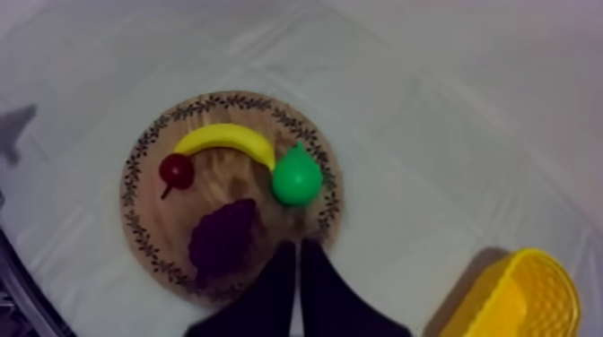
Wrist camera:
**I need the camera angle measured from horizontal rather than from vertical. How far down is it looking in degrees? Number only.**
69

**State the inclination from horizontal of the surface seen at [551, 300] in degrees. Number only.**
79

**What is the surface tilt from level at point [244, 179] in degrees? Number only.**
0

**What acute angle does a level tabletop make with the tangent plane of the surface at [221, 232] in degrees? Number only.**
19

